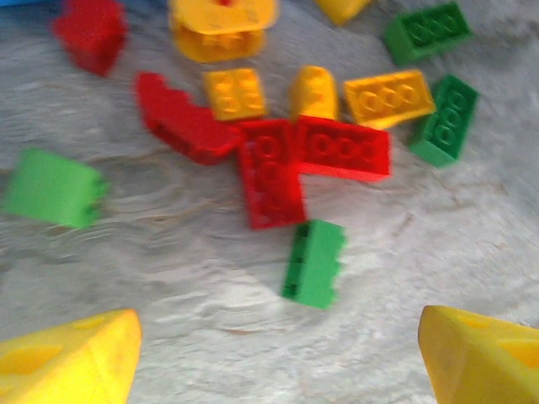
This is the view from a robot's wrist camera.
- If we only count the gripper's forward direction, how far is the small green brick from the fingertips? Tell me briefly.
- 8.3 cm forward.
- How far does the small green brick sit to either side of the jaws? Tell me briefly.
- For the small green brick: 2.1 cm to the right.
